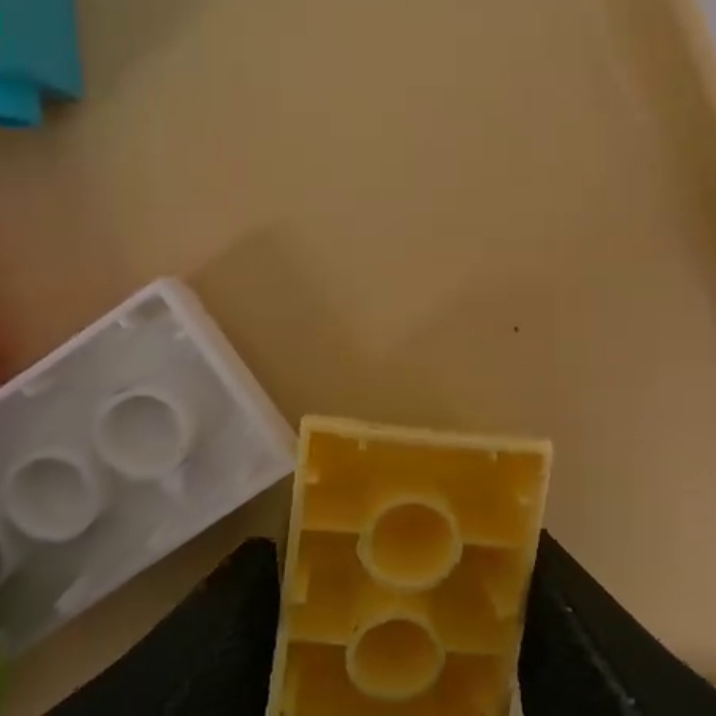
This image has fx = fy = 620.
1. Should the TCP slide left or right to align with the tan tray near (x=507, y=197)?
Right.
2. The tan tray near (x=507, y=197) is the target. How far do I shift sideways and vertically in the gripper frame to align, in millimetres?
17 millimetres to the right / 51 millimetres up.
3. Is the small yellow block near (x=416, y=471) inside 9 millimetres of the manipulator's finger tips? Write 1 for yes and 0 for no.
0
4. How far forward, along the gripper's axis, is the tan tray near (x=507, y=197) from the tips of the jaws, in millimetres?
26 millimetres.
